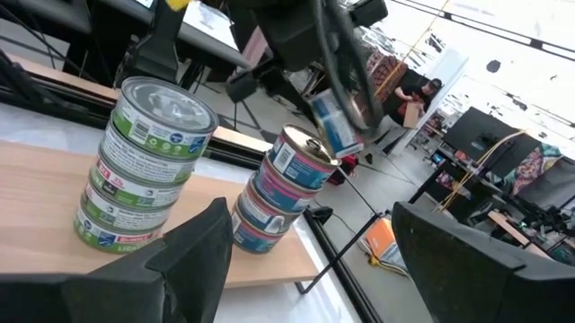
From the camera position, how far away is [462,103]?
495.8cm

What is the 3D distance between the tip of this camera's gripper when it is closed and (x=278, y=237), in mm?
299

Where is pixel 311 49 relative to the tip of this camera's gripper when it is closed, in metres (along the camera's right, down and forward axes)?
(0.006, -0.119, 0.144)

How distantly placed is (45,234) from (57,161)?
4.52 inches

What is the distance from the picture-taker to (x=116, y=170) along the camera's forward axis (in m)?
0.245

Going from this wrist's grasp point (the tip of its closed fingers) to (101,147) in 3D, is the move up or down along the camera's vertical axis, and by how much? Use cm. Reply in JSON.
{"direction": "up", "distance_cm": 3.2}

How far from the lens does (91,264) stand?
0.269 m

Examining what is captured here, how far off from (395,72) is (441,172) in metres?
2.474

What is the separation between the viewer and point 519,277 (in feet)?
0.182

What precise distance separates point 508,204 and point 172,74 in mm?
3158

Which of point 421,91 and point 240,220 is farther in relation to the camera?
point 421,91

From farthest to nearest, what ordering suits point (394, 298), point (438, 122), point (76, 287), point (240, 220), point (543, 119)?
point (438, 122), point (543, 119), point (394, 298), point (240, 220), point (76, 287)

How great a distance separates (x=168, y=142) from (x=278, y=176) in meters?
0.139

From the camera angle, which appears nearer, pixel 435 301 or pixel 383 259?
pixel 435 301

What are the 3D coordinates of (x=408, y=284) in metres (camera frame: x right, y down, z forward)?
(0.955, 1.001, 2.358)

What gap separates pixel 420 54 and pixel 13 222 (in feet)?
18.847

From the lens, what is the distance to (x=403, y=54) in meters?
5.010

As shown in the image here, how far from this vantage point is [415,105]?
15.955 ft

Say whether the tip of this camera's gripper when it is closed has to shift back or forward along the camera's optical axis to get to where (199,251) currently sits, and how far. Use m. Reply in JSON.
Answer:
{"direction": "back", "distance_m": 0.035}

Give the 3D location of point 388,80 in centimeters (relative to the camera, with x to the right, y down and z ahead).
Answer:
(169.8, -146.3, 507.0)

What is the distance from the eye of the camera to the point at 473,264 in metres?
0.067

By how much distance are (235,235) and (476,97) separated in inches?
220.21

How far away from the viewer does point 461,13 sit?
4050 mm

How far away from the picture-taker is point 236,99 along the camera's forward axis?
0.312m

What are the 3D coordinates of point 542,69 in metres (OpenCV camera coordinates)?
(3.696, -1.389, 4.220)

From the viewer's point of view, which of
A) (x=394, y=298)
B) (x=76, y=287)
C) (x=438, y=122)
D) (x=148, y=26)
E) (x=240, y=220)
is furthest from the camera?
(x=438, y=122)
